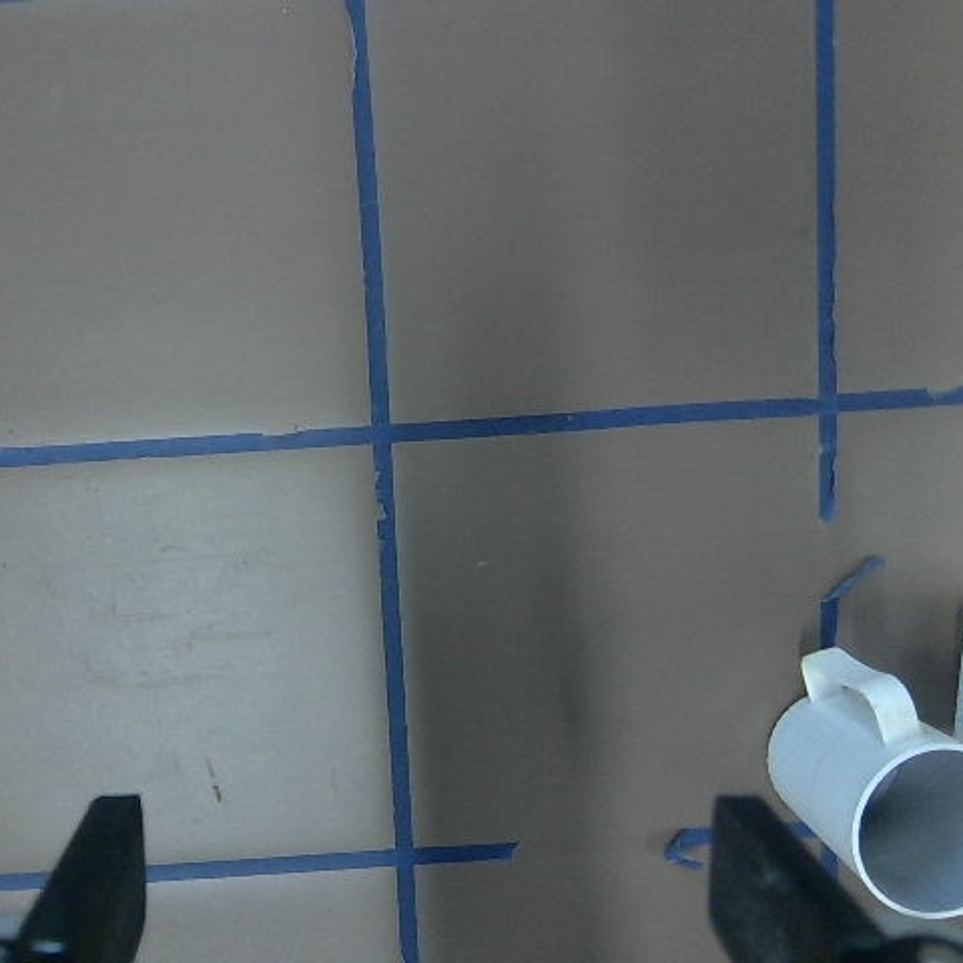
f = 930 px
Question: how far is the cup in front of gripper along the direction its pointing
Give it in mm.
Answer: 266 mm

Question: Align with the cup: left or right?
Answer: right

